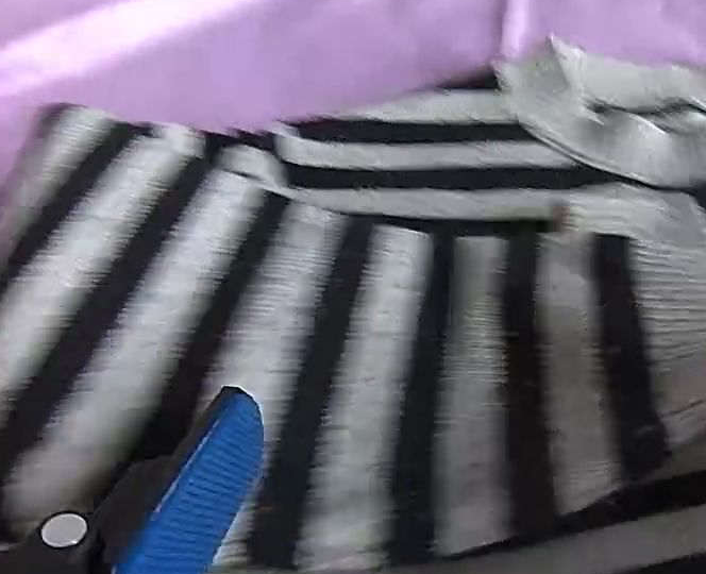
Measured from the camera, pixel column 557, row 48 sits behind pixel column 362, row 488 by 11.4 cm.
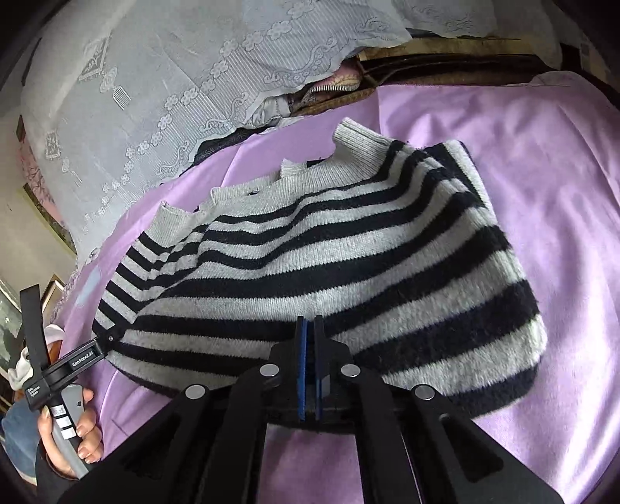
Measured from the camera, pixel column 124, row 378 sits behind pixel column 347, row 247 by 2.6 cm.
